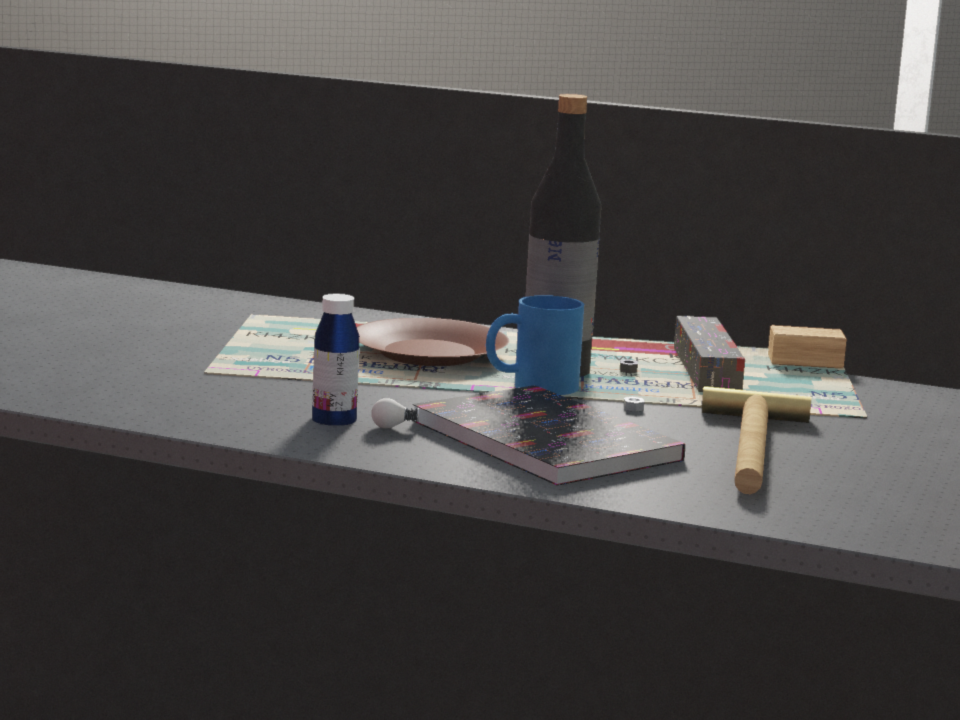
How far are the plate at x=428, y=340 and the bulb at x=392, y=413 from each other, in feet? 1.1
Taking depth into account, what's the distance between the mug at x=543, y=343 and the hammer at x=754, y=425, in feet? 0.8
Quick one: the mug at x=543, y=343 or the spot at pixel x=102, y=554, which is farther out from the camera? spot at pixel x=102, y=554
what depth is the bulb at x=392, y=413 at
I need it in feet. 6.0
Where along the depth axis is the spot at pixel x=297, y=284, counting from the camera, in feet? 9.0
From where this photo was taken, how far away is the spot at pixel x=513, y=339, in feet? 7.2
